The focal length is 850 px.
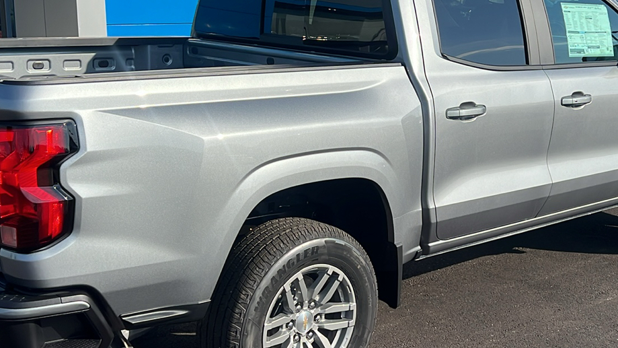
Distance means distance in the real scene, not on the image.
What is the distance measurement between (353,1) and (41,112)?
1.85m

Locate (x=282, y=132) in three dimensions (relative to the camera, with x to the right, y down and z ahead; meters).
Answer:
(-0.10, -0.16, 3.29)

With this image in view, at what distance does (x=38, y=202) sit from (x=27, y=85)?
0.37 metres

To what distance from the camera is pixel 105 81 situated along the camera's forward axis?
290 cm

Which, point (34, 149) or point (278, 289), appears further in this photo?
point (278, 289)

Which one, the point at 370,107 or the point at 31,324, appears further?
the point at 370,107

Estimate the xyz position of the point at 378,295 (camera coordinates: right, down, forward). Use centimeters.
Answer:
(34, 58, 405)

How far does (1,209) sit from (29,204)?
0.10 meters

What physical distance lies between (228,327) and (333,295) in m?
0.55

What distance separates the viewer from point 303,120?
133 inches

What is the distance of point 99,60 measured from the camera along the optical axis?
5.08 meters

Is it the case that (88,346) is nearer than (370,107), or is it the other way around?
(88,346)

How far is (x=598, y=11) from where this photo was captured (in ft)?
16.0

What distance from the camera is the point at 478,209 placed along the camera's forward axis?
13.6ft

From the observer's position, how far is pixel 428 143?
3.82 metres

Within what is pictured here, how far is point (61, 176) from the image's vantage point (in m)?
2.80

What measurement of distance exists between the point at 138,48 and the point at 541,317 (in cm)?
284

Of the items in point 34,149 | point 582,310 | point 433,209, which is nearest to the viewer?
point 34,149

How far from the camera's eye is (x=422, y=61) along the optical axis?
3861 millimetres

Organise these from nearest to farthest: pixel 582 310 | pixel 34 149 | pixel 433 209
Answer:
pixel 34 149, pixel 433 209, pixel 582 310

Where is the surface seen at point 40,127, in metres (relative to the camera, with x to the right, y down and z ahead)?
(-0.84, -0.15, 2.76)

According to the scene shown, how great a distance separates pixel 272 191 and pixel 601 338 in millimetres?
2035

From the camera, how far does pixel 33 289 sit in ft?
9.42
